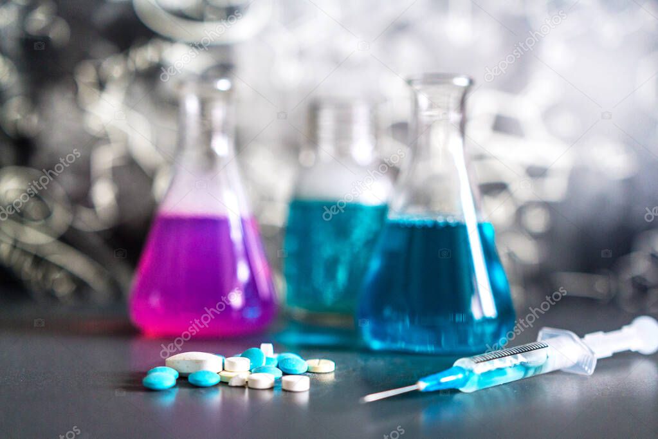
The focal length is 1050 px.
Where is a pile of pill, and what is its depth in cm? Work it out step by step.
Location: (238, 369)
Edge pixels: (146, 372), (335, 367)
Apparent size = √((335 − 146)² + (372 − 367)²) = 189 px
Real size ≈ 6.1 cm
Distance from the camera = focal length × real size ÷ apparent size = 1050 × 6.1 ÷ 189 = 33.9 cm
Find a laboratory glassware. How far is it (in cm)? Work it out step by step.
Location: (435, 243)
Edge pixels: (433, 352), (438, 74)
Apparent size = √((438 − 433)² + (352 − 74)²) = 278 px
Real size ≈ 9.7 cm
Distance from the camera = focal length × real size ÷ apparent size = 1050 × 9.7 ÷ 278 = 36.6 cm
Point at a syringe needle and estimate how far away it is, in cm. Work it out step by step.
Location: (390, 392)
Edge pixels: (361, 400), (420, 386)
Apparent size = √((420 − 361)² + (400 − 386)²) = 61 px
Real size ≈ 1.9 cm
Distance from the camera = focal length × real size ÷ apparent size = 1050 × 1.9 ÷ 61 = 32.7 cm
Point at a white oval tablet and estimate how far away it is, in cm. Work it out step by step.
Location: (194, 362)
Edge pixels: (164, 362), (221, 362)
Apparent size = 221 − 164 = 57 px
Real size ≈ 1.8 cm
Distance from the camera = focal length × real size ÷ apparent size = 1050 × 1.8 ÷ 57 = 33.2 cm
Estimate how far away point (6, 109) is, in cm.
48.3
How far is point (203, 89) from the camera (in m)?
0.408
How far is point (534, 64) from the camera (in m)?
0.483
